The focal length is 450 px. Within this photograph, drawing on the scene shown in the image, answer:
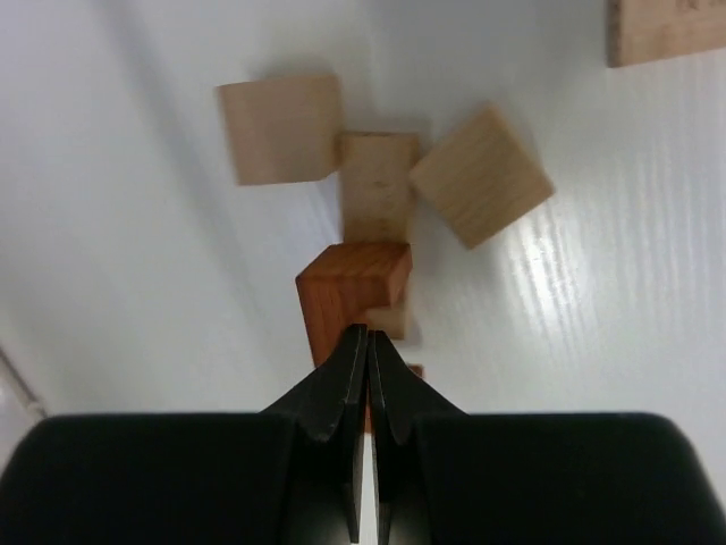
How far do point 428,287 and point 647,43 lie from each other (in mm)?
100

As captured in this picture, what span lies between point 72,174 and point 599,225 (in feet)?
0.690

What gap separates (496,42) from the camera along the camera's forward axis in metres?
0.135

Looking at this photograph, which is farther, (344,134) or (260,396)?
(260,396)

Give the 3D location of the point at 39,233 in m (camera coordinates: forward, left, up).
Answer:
(0.205, 0.155, 0.021)

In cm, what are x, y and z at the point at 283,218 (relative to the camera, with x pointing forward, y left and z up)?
(17.5, 3.5, 2.3)

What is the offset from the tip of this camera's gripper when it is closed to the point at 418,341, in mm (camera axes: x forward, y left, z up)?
(35, -22, -4)

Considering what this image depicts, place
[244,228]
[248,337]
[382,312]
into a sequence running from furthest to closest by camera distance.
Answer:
[248,337], [244,228], [382,312]

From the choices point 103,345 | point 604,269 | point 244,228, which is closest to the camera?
point 604,269

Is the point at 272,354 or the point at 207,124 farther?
the point at 272,354

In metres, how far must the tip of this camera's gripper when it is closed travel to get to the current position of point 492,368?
0.063

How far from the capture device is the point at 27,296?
0.732 feet

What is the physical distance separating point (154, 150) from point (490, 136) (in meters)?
0.131

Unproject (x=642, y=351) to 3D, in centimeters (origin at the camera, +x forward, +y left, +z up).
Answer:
(16.3, -10.0, -2.7)

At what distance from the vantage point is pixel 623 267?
0.503 feet

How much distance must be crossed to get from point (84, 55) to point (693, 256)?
22.9cm

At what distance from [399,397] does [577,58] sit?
4.51 inches

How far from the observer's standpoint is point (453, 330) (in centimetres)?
17.8

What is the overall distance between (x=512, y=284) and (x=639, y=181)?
2.08 inches

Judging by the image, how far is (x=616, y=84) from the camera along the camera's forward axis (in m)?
0.133

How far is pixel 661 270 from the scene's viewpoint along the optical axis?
0.151 meters

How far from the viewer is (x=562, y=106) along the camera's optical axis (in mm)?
138

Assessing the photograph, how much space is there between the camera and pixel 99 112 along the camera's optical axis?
0.573 feet

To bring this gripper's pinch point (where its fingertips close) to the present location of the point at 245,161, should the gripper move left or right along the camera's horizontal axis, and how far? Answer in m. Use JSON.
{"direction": "left", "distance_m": 0.036}

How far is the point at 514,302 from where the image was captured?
0.167 meters

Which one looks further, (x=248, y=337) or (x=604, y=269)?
(x=248, y=337)

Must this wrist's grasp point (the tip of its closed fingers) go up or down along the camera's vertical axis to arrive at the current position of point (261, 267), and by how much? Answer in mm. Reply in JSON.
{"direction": "up", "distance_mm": 26}
